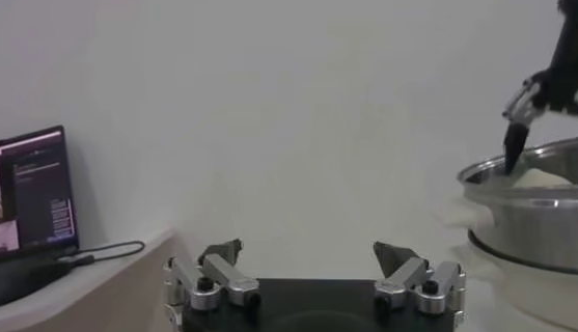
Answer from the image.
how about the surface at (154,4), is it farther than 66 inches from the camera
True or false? False.
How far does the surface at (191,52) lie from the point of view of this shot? 27.0 inches.
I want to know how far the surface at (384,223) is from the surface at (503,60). Roughly 14.9 inches in a straight line.
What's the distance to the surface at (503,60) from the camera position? 24.6 inches.
